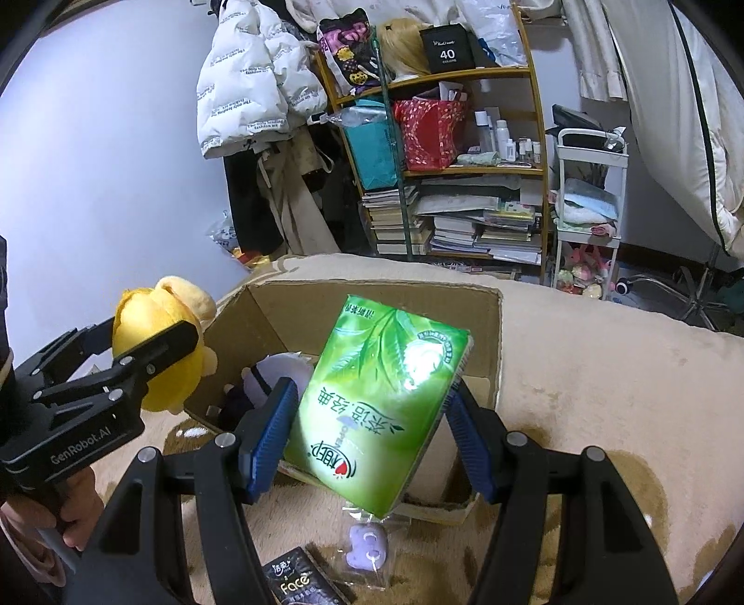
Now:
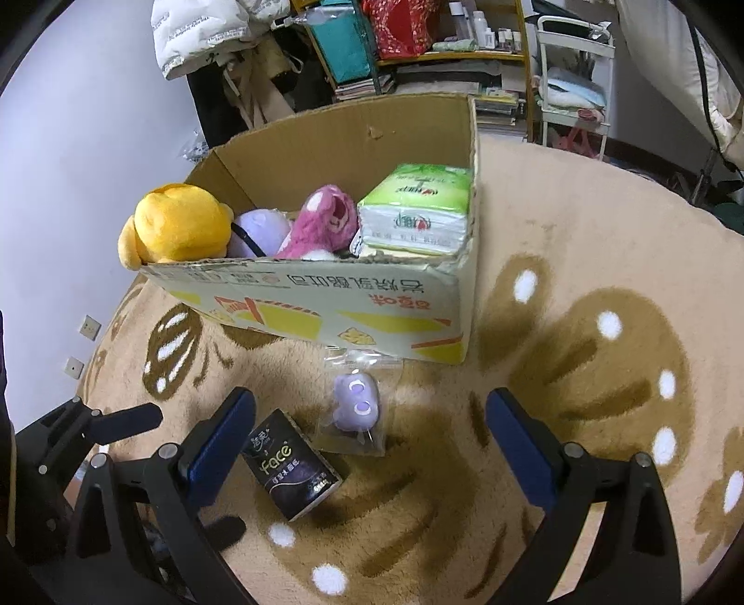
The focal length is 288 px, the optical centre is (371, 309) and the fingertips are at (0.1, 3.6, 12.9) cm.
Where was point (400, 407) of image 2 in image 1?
[406, 555]
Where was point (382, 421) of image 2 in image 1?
[389, 564]
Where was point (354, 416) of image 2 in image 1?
[365, 560]
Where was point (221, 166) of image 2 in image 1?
[254, 303]
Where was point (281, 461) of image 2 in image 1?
[299, 587]
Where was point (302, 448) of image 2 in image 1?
[318, 580]
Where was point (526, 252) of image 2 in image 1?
[531, 423]
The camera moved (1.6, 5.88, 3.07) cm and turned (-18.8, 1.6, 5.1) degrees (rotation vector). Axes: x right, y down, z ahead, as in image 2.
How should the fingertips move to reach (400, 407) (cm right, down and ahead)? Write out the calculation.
Match in image 1: (406, 555)
Lens distortion: too large to triangulate
Depth ≈ 17.5 cm
Right of the camera ≈ 1.9 cm
Down from the camera ≈ 6.3 cm
Offset = (right, down, depth) − fingertips = (1.9, 6.3, 17.5) − (0.1, 3.6, 12.9) = (1.8, 2.7, 4.6) cm
Would the fingertips close on that exact spot? no
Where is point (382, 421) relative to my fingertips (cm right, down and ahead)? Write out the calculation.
Match in image 1: (389, 564)
Lens distortion: too large to triangulate
Depth ≈ 17.3 cm
Right of the camera ≈ 0.7 cm
Down from the camera ≈ 7.2 cm
Offset = (right, down, depth) − fingertips = (0.7, 7.2, 17.3) − (0.1, 3.6, 12.9) = (0.6, 3.6, 4.4) cm
Would the fingertips close on that exact spot? no
